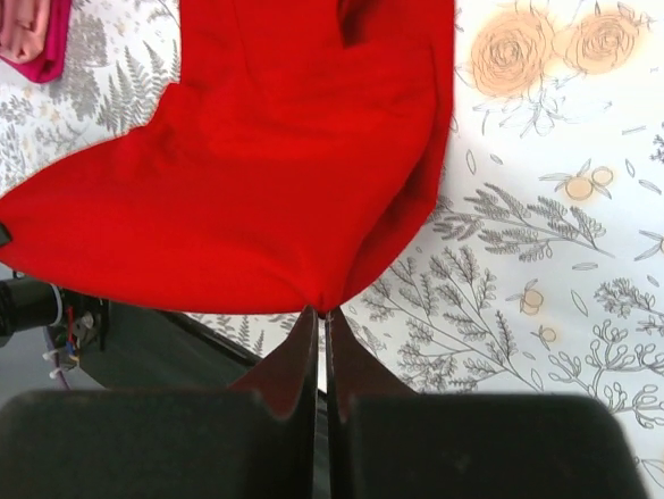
camera proximity the spot at pixel x=73, y=76 vs the spot at pixel x=136, y=227: The spot at pixel x=136, y=227
the spot at pixel x=530, y=284 camera distance: 235mm
the spot at pixel x=368, y=492 depth (from camera): 29mm
camera depth of the spot at pixel x=234, y=231: 207mm
the spot at pixel x=60, y=185 to the spot at pixel x=530, y=284 straight line: 276mm
